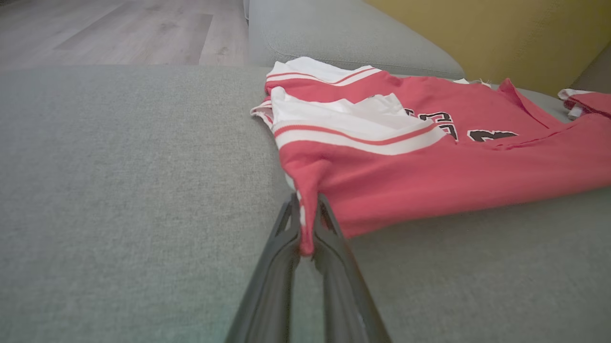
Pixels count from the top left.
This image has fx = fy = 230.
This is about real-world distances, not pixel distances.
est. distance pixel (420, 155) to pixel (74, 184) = 23.4 cm.
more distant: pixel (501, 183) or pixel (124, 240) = Pixel (501, 183).
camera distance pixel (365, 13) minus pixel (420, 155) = 64.0 cm.
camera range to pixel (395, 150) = 17.3 cm.
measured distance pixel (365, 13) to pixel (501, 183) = 88.3 cm.
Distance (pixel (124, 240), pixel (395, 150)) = 18.2 cm.
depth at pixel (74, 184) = 14.4 cm.
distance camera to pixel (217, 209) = 14.5 cm.
